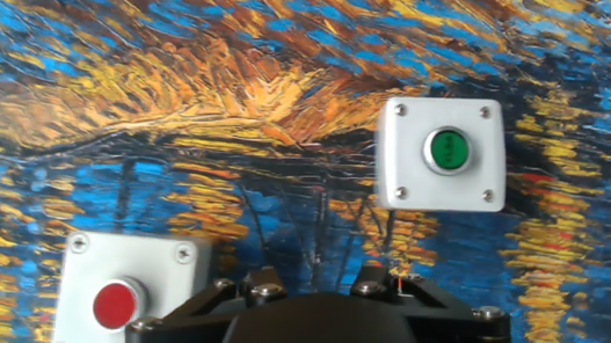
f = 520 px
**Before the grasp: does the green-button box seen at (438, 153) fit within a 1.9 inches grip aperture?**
Yes

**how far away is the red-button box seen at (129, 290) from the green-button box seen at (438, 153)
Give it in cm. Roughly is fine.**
About 19 centimeters

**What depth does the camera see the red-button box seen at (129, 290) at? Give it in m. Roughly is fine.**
About 0.28 meters

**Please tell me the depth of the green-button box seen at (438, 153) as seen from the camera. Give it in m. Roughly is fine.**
About 0.31 meters

